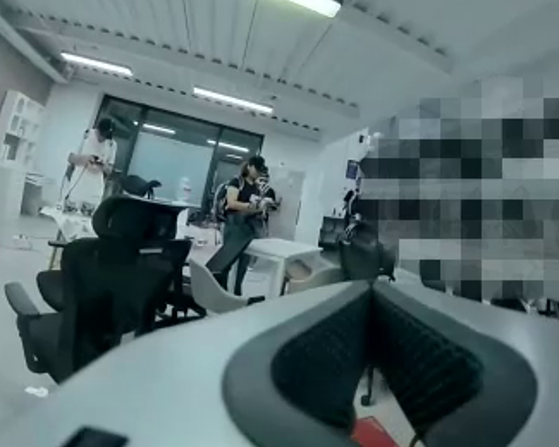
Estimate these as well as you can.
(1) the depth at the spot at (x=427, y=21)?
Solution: 1.42m.
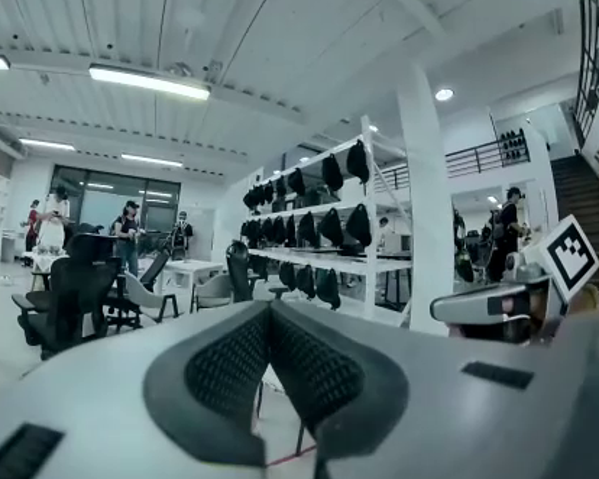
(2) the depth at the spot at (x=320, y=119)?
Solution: 2.34m.
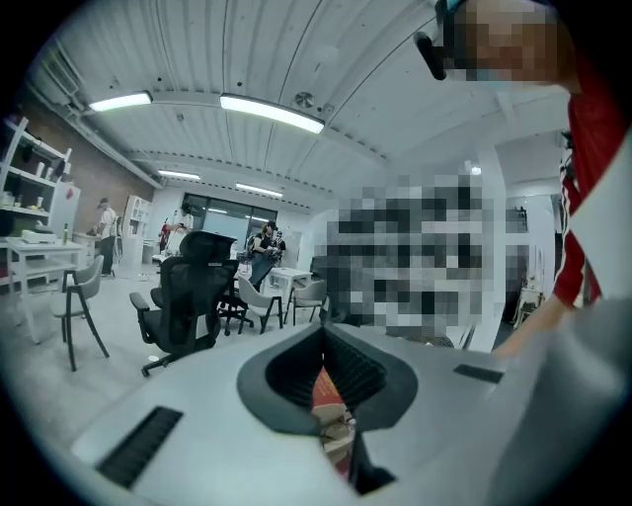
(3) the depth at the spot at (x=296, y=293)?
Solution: 1.77m.
